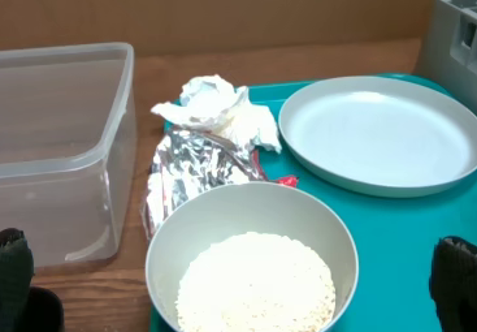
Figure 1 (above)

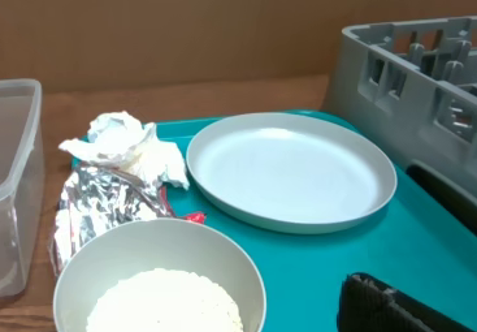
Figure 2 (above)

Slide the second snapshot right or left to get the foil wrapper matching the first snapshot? right
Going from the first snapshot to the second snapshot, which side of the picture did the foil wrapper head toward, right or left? left
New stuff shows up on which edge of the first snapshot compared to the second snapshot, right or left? left
